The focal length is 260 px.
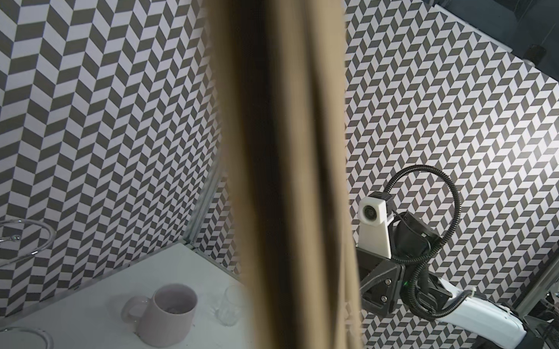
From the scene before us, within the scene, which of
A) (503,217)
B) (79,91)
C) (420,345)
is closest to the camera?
(79,91)

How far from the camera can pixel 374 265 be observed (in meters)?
0.314

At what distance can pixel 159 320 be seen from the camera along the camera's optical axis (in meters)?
0.575

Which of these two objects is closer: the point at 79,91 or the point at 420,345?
the point at 79,91

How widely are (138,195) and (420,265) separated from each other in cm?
63.7

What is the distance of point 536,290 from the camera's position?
0.599m

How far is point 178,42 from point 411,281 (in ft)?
1.966

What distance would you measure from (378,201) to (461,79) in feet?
1.820

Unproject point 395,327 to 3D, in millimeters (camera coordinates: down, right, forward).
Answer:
(468, 376, 761)

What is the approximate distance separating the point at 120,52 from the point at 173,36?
10.6 cm

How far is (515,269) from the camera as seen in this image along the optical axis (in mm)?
631

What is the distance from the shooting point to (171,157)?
720mm

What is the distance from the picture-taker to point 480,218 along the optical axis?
2.143ft

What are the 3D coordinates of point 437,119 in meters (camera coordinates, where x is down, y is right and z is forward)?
(-0.145, 0.444, 0.672)

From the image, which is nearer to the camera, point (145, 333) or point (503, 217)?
point (145, 333)

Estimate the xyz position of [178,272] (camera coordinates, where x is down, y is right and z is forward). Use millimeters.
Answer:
(269, -281, 792)

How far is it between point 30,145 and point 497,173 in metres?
0.976

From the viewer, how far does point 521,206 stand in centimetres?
61.4

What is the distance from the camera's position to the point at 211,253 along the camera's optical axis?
95.3cm

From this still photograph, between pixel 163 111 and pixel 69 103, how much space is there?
0.570ft

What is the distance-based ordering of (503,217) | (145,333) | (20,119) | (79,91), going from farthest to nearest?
(503,217), (145,333), (79,91), (20,119)

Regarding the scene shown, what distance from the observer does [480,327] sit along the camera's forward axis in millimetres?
366

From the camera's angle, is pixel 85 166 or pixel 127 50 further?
pixel 85 166
